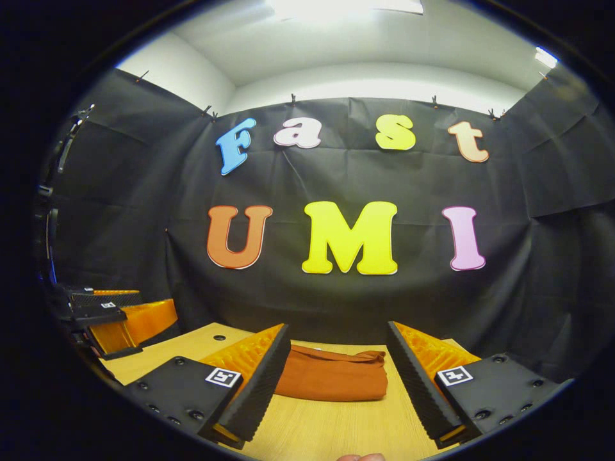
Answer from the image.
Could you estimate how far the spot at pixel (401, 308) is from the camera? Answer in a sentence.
In camera coordinates, the spot at pixel (401, 308) has a depth of 66.6 centimetres.
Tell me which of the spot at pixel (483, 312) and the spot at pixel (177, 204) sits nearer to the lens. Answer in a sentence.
In the depth comparison of the spot at pixel (483, 312) and the spot at pixel (177, 204), the closer one is the spot at pixel (483, 312).
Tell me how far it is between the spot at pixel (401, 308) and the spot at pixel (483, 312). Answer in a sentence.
A straight line from the spot at pixel (401, 308) to the spot at pixel (483, 312) would be 40.0 centimetres long.
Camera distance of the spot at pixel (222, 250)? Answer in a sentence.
The spot at pixel (222, 250) is at a depth of 87.2 centimetres.
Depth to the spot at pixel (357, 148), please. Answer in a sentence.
From where the picture was taken, the spot at pixel (357, 148) is about 85.4 centimetres away.
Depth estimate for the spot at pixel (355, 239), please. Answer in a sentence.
The image puts the spot at pixel (355, 239) at a depth of 74.9 centimetres.
